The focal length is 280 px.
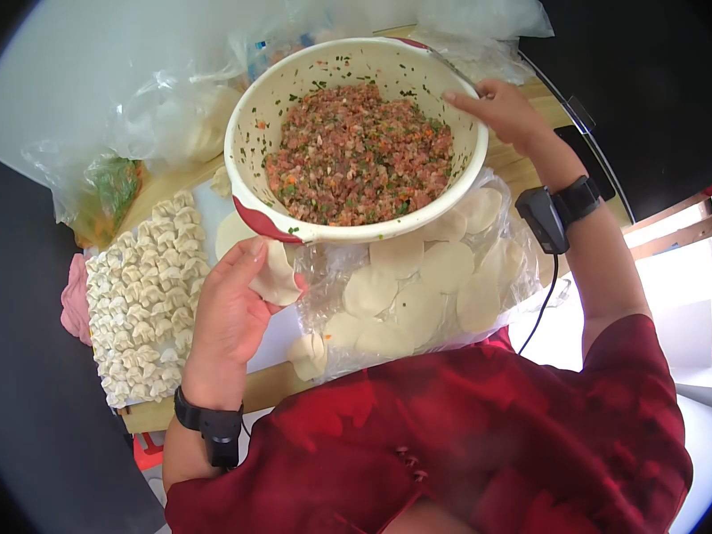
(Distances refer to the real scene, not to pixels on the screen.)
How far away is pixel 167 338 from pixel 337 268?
0.936 ft

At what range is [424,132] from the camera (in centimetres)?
33.4

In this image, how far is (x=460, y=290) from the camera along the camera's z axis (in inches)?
13.03

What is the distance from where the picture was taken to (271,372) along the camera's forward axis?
332 millimetres

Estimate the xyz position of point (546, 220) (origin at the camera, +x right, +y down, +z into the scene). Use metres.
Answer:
(0.185, -0.045, 0.217)

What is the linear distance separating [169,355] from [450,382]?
378 mm

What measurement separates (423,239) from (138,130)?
1.497 ft

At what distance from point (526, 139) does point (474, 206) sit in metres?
0.14

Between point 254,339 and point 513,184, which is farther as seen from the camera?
point 513,184

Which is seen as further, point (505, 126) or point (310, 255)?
point (310, 255)

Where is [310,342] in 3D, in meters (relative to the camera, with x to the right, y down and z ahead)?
(-0.057, 0.095, 0.333)

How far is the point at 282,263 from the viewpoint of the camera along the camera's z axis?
232 mm

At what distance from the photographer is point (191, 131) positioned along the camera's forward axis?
1.111 ft

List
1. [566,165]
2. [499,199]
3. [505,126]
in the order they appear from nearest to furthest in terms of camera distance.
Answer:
[566,165], [505,126], [499,199]

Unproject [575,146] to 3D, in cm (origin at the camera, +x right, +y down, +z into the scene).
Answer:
(39.4, -21.9, 34.0)

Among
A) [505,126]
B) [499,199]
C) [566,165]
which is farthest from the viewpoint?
[499,199]

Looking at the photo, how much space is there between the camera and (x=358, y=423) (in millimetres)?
208

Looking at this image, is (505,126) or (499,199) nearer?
(505,126)

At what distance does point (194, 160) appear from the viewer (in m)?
0.39

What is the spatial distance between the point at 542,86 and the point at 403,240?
18.57 inches

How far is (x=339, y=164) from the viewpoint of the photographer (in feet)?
1.16

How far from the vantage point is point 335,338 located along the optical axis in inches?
13.50

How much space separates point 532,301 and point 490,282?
0.07 meters
